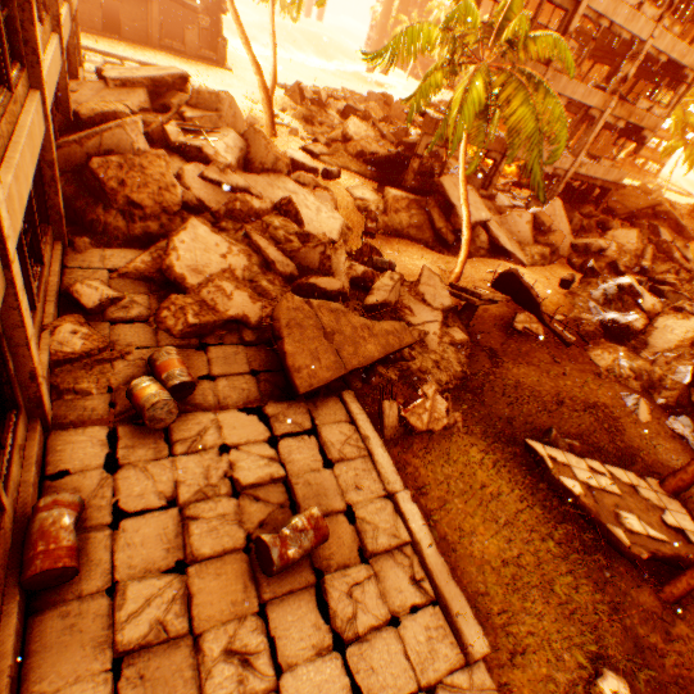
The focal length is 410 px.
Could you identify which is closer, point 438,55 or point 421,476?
point 421,476

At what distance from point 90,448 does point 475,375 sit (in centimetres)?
969

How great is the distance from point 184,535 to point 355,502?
2677 millimetres

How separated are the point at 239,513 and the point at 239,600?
118cm

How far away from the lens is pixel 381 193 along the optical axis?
19.9m

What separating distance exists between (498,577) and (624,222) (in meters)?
29.1

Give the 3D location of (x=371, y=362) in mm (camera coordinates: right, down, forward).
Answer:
(567, 336, 9257)

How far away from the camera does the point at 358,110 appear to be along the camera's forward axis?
24.9 meters

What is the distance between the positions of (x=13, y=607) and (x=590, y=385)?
46.8 ft

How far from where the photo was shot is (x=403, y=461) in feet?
27.2

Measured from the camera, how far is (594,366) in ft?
46.3

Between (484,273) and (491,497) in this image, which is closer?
(491,497)

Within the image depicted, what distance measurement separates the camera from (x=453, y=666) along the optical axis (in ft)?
18.7

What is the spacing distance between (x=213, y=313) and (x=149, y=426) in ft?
10.6

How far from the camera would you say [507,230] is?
19289 millimetres

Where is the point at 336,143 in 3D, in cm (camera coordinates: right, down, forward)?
(-53, -1123, 2227)

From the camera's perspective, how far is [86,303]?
8.45 meters

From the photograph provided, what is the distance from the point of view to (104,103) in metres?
11.6

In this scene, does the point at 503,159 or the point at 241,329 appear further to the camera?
the point at 503,159

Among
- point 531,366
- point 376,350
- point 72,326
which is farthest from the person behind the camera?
point 531,366

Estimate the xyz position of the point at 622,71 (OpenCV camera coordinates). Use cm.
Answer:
(1321, -1322, 1844)

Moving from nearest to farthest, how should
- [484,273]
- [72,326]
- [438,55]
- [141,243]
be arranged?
[72,326] → [141,243] → [484,273] → [438,55]

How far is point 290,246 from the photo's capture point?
37.9ft
